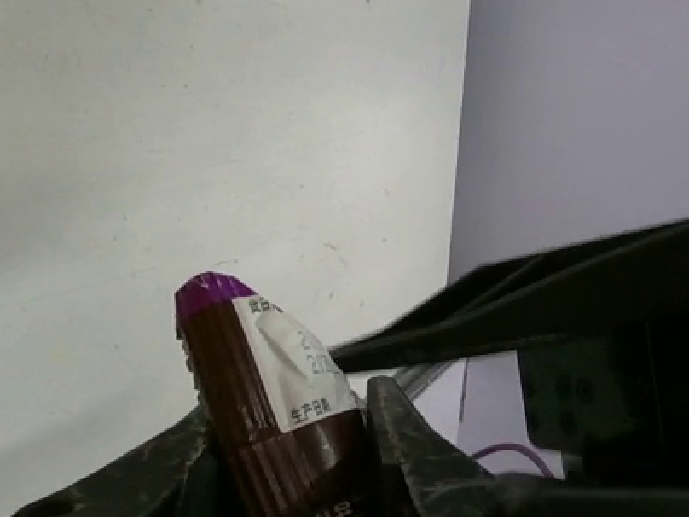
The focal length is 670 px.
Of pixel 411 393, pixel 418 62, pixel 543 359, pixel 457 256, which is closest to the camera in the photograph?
pixel 543 359

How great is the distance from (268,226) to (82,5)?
0.534 feet

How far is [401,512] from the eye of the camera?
2.95 inches

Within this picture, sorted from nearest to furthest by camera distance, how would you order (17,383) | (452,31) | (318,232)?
(17,383) → (318,232) → (452,31)

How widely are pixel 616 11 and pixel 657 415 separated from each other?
0.53 metres

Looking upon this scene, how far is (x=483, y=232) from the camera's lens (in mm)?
708

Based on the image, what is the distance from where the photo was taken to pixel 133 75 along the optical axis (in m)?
0.29

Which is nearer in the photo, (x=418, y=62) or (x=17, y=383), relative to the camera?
(x=17, y=383)

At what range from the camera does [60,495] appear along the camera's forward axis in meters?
0.08

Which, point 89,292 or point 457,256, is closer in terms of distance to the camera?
point 89,292

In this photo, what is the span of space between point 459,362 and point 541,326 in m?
0.61

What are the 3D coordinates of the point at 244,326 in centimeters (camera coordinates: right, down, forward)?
(-1.7, 1.2, 11.3)

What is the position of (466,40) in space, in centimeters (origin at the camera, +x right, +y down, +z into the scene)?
(10.9, -19.5, 61.7)

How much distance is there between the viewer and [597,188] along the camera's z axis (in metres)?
0.65

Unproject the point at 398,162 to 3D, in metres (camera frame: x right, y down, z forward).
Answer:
(0.042, -0.074, 0.534)

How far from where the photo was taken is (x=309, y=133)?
417mm

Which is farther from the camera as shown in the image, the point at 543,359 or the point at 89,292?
the point at 89,292

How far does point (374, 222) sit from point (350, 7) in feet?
0.50

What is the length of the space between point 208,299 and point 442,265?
0.56 meters

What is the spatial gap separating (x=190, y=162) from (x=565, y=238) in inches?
17.76

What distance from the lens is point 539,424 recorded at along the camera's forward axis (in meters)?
0.20

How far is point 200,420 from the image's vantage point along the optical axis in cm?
11.1

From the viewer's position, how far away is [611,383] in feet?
0.59
